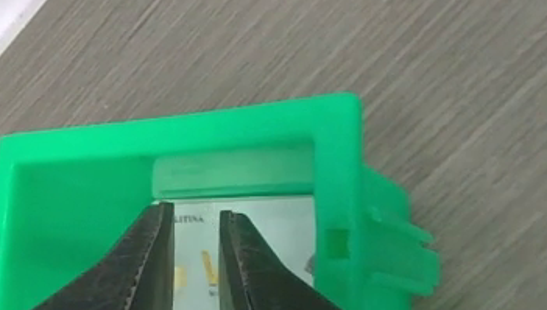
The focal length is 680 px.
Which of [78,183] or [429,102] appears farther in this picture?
[429,102]

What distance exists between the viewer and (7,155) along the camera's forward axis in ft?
0.670

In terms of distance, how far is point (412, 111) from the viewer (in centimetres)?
23.7

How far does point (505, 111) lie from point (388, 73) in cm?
4.2

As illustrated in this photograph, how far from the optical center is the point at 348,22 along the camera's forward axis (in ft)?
0.842

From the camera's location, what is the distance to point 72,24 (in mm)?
325

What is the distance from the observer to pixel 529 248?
21.1cm

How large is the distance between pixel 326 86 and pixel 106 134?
95 mm

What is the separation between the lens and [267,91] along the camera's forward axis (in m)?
0.265

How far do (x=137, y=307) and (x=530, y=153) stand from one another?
158 mm

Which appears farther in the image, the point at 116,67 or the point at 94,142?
the point at 116,67

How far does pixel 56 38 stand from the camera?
1.076ft

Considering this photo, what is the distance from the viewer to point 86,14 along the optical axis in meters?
0.322

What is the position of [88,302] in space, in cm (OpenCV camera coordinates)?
(-2.6, 2.0, 9.0)

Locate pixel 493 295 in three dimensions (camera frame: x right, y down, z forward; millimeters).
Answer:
(66, 43, 212)

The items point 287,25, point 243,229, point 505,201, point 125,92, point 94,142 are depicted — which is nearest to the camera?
point 243,229

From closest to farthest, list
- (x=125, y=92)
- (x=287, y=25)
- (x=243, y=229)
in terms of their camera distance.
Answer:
1. (x=243, y=229)
2. (x=287, y=25)
3. (x=125, y=92)

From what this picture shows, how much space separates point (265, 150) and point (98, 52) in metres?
0.166

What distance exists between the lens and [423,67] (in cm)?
24.0

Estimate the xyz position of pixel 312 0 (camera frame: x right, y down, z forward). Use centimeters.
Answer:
(1.4, -6.0, 26.6)

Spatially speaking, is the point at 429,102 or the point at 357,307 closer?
the point at 357,307

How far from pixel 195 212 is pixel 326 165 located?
0.323ft
